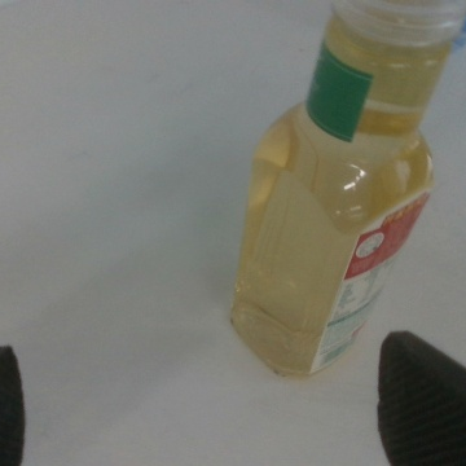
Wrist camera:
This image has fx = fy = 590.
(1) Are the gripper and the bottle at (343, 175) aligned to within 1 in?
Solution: No.
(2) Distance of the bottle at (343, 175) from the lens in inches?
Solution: Looks like 8.3 in.
